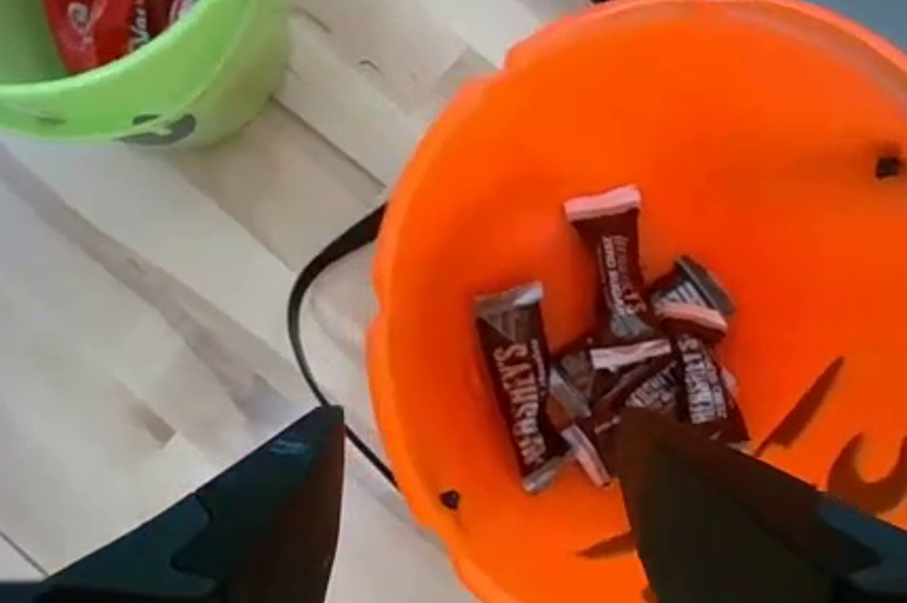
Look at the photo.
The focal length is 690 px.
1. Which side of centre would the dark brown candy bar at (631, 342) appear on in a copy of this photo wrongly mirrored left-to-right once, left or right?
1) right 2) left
2
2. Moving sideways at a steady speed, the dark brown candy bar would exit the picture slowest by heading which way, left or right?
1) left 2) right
1
